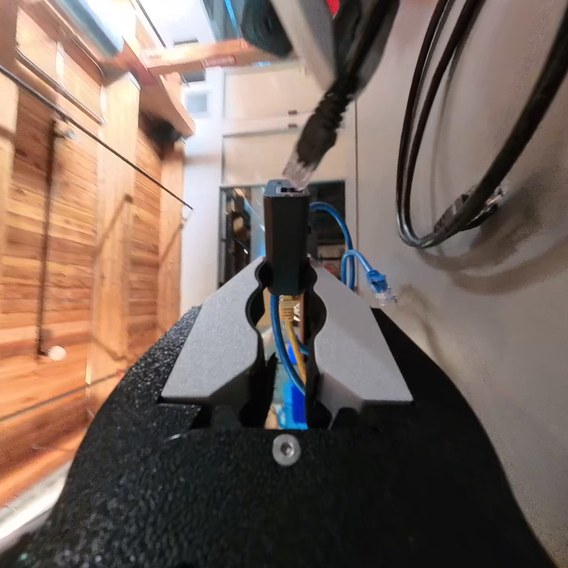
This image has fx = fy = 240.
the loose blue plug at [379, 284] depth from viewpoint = 18.7 cm.
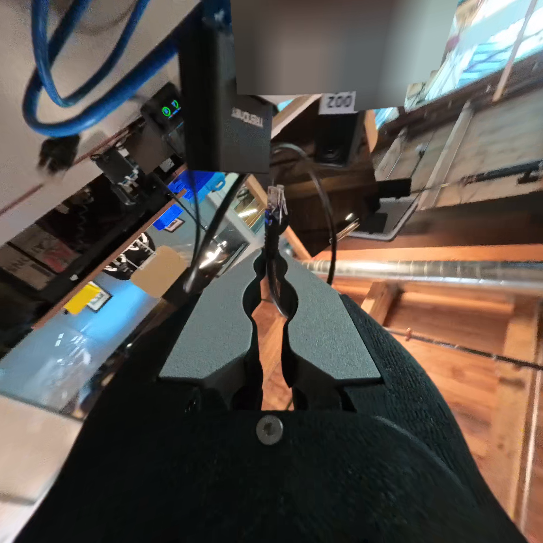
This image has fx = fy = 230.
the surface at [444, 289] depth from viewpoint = 261.5 cm.
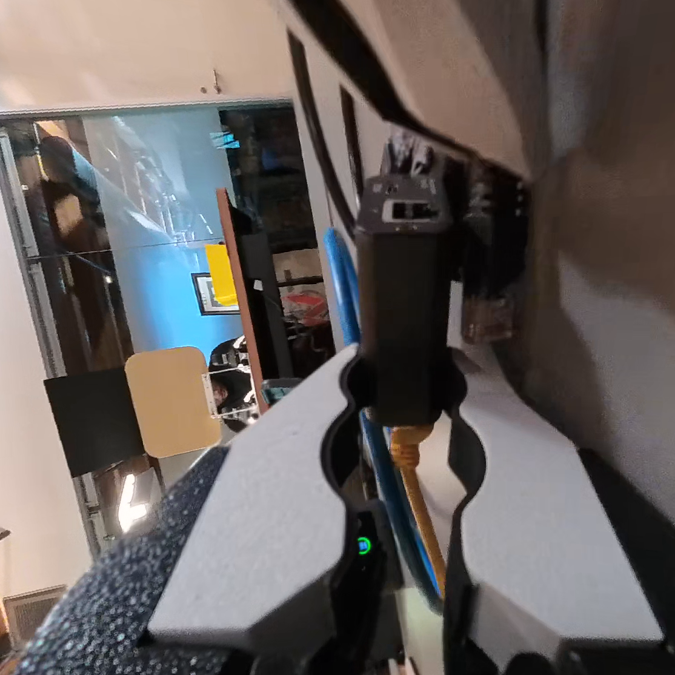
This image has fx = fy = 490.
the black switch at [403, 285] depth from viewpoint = 10.5 cm.
